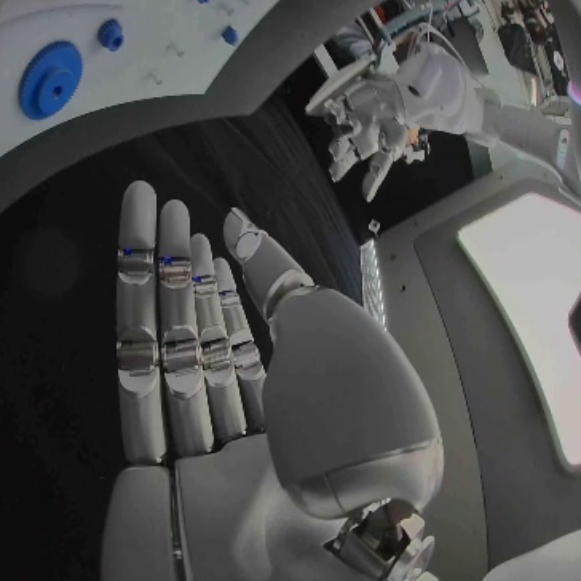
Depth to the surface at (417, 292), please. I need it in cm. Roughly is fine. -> I'd estimate 202 centimeters.
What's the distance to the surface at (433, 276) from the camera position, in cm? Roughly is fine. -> Close to 197 centimeters.
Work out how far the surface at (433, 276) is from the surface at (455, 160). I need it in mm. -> It comes to 1687 millimeters.
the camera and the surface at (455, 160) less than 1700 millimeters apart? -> No.
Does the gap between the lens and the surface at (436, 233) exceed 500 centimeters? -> No.
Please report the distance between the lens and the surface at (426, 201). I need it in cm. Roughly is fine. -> Somewhere near 286 centimeters.
